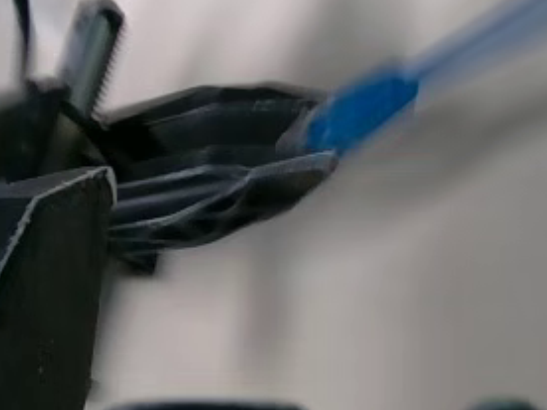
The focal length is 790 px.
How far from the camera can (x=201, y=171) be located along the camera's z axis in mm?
184

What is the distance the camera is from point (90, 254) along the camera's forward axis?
9.7 centimetres

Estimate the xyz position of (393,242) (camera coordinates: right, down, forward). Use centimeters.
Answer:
(3.0, 0.9, 19.5)

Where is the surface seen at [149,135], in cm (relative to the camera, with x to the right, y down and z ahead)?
(-3.2, -1.8, 20.7)

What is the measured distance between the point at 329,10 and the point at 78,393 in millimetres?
195

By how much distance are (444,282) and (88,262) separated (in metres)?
0.105

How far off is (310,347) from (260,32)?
128 mm

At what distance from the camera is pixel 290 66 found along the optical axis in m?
0.262

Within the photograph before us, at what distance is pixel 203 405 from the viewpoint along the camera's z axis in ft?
0.176

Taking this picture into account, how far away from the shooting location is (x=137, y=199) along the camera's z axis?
192 millimetres

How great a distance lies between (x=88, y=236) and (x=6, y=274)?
2.8cm

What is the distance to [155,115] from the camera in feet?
0.670

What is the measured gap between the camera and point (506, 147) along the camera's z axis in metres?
0.179

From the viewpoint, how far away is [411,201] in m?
0.195

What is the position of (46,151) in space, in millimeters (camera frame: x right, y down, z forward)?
(-57, -14, 200)

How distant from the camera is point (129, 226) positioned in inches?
7.47

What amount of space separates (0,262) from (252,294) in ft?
0.537
